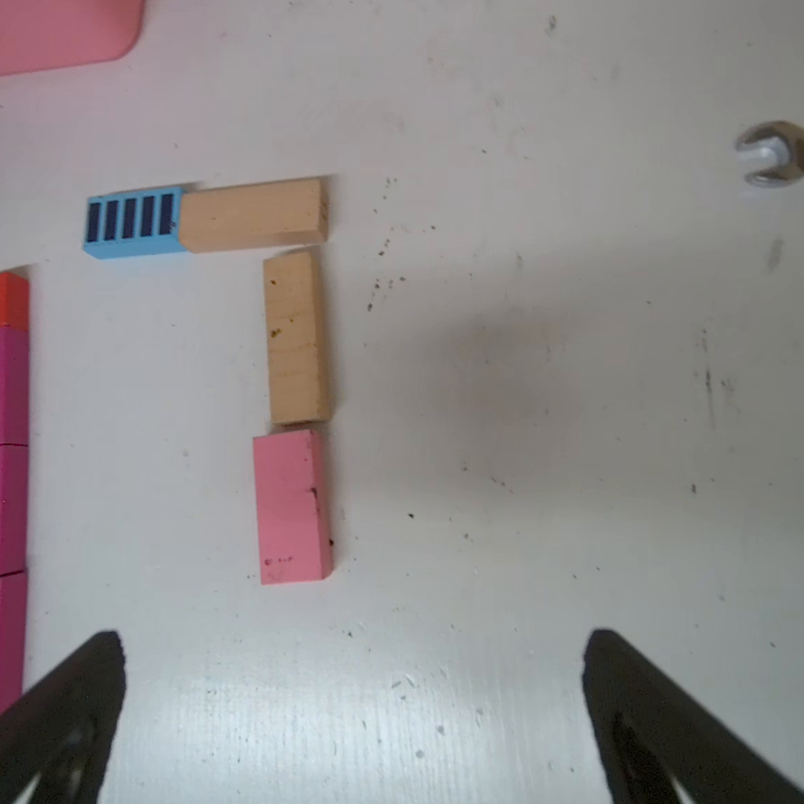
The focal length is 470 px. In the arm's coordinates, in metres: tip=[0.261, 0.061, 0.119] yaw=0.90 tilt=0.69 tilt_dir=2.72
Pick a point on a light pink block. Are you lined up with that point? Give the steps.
Light pink block: at (294, 507)
Going straight down, the gripper lands at: (398, 577)
Gap right in the picture: about -0.044 m
Gap up in the picture: about 0.029 m
Picture right, in the arm's axes = (cos(yaw), sin(yaw)) = (cos(0.90), sin(0.90)) = (0.622, 0.783)
Picture up, in the arm's axes = (-sin(yaw), cos(yaw)) = (-0.783, 0.622)
Move = gap right * picture right + gap up * picture up = -0.044 * (0.622, 0.783) + 0.029 * (-0.783, 0.622) = (-0.050, -0.016) m
New position = tip + move = (0.261, 0.061) + (-0.050, -0.016) = (0.211, 0.045) m
Distance to move = sqrt((-0.050)^2 + (-0.016)^2) = 0.052 m
Lined up (within 0.02 m)? 0.052 >= 0.02, so no
